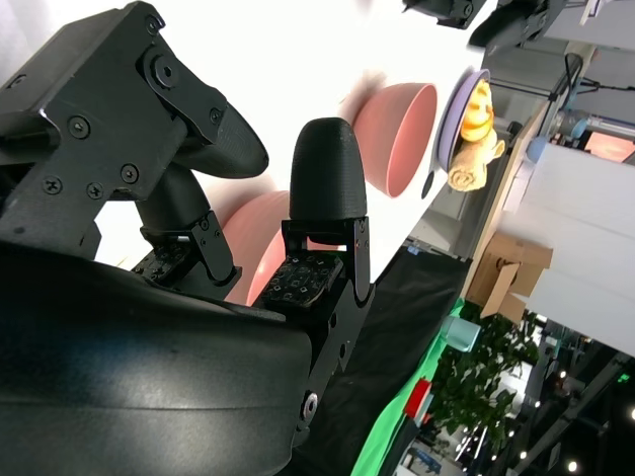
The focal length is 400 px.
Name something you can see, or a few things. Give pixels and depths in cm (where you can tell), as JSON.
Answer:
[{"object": "yellow toy", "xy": [470, 127], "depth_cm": 66.8}, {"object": "cardboard box", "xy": [505, 270], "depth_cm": 197.9}, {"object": "bowl", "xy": [257, 249]}]

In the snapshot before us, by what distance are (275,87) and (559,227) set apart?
211.6 centimetres

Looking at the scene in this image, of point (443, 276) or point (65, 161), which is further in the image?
point (443, 276)

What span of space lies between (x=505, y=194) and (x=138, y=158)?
1968mm

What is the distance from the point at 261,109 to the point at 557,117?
2.381 metres

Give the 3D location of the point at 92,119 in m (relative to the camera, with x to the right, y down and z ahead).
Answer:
(-0.037, -0.020, 0.066)

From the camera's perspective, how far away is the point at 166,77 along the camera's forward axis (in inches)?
3.14

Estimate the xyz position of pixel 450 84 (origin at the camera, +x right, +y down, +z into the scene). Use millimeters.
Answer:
(222, -257, 665)

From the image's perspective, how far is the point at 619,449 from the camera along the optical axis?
3982 millimetres

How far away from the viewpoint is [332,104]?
368 millimetres

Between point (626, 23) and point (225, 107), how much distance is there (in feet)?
9.956

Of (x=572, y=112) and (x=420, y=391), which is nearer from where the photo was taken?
(x=420, y=391)

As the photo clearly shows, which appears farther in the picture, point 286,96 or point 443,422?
point 443,422

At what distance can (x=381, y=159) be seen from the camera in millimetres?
381

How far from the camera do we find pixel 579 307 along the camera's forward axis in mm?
2130

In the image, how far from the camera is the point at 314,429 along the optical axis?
0.902m

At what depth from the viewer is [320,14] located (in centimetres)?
29.9

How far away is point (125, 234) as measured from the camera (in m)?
0.222
